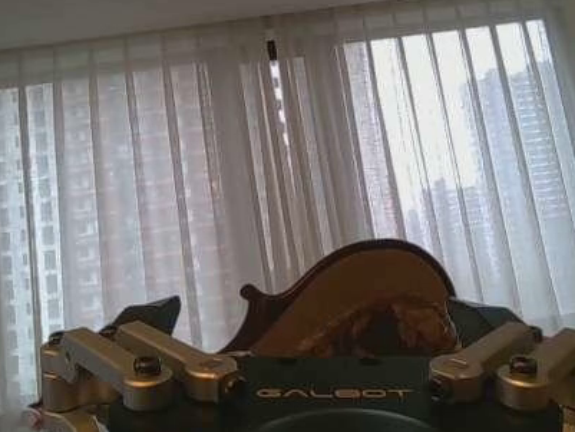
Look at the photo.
closest to cam between the surface at (300, 75) and the surface at (357, 274)?

the surface at (357, 274)

At what distance from the camera does the surface at (91, 48) appear?

2.97 m

How far is the surface at (240, 160) from where the picture was taken?

2.93 m

